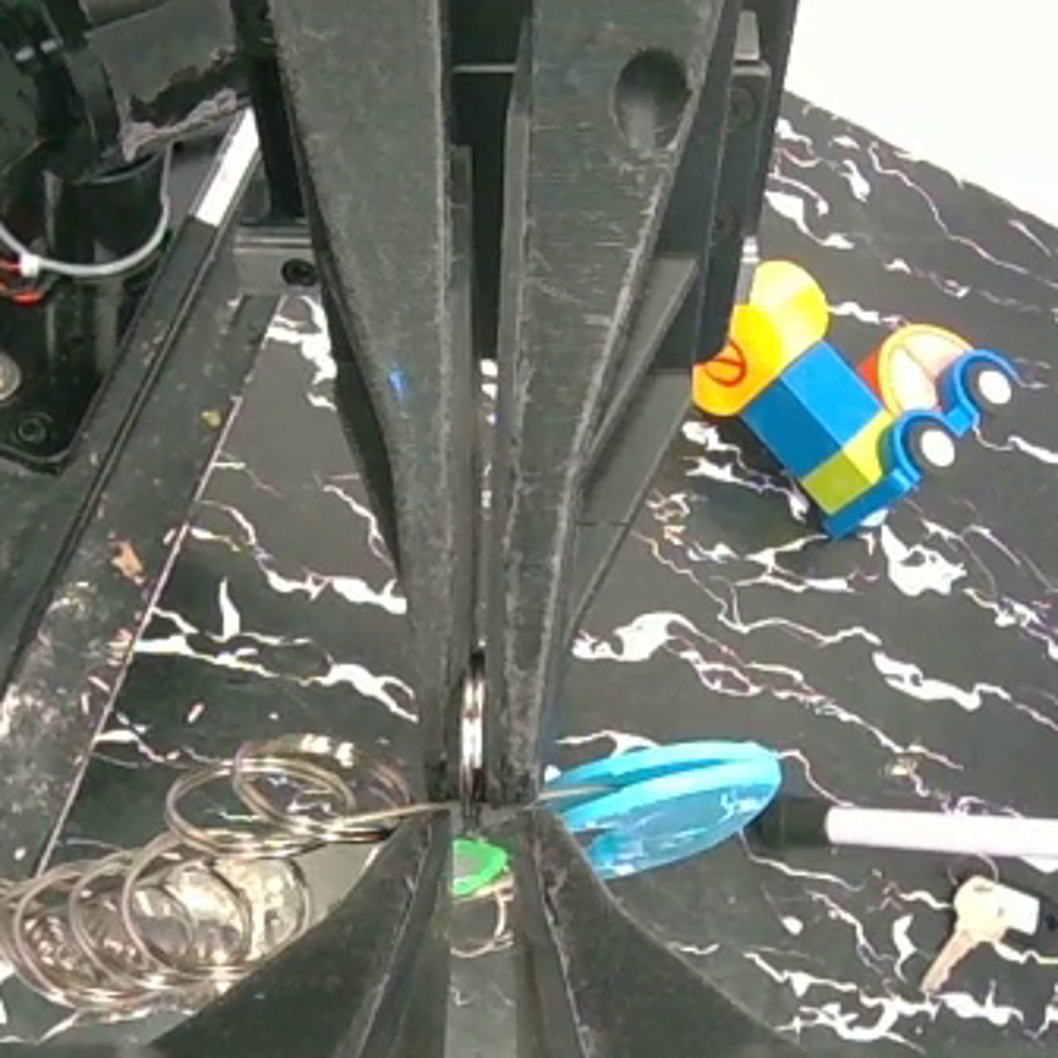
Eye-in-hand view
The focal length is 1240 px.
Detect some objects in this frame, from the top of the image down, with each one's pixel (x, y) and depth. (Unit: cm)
1. colorful toy truck: [858, 442], 48.7 cm
2. small key: [987, 911], 48.6 cm

